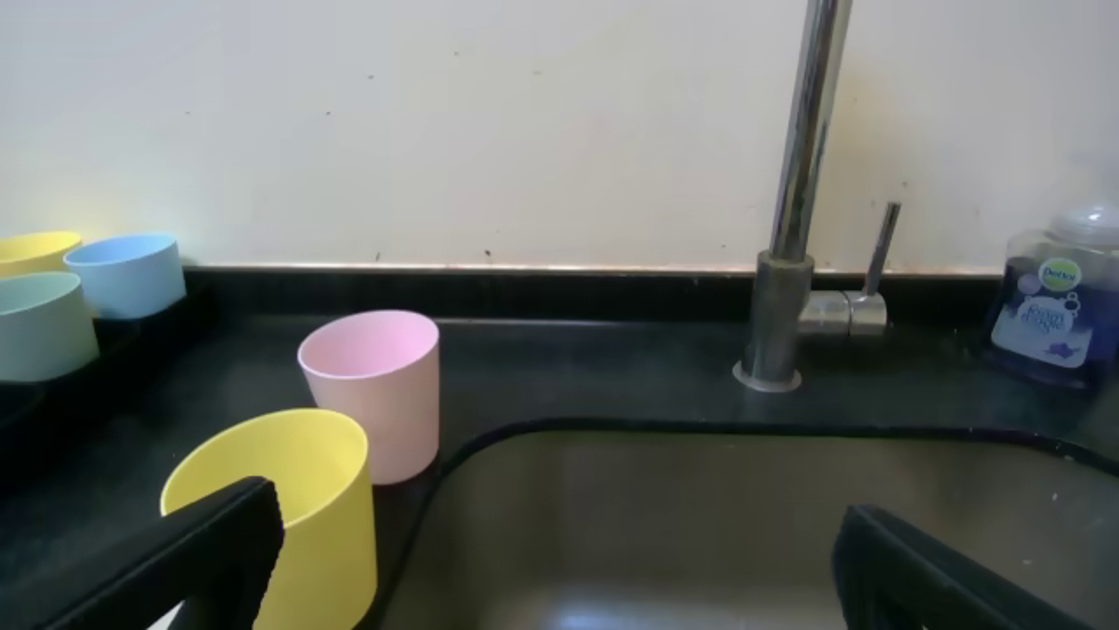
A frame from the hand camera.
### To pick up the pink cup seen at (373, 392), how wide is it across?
0.066 m

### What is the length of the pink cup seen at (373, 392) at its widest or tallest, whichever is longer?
0.103 m

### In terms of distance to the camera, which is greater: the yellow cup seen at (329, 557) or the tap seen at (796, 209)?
the tap

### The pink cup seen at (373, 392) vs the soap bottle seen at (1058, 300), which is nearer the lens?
the pink cup

